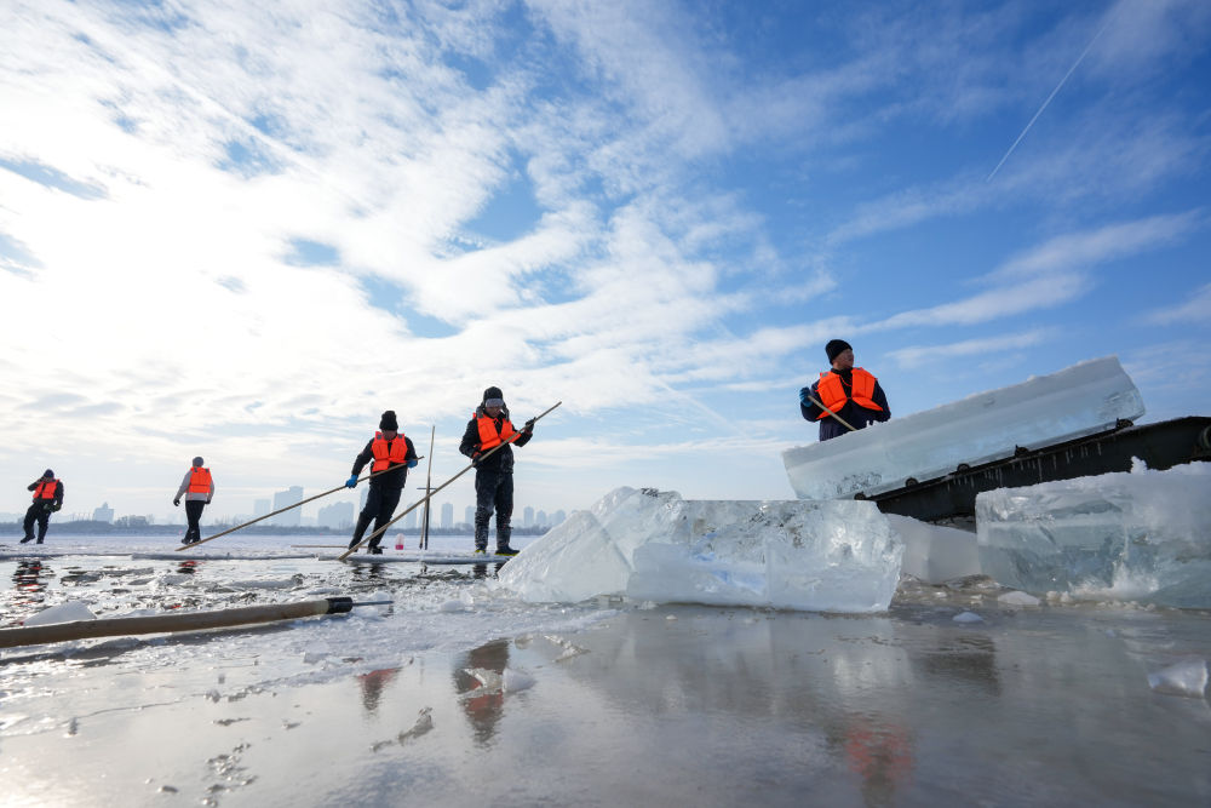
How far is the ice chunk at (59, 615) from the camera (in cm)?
247.0
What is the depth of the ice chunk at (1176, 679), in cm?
148.7
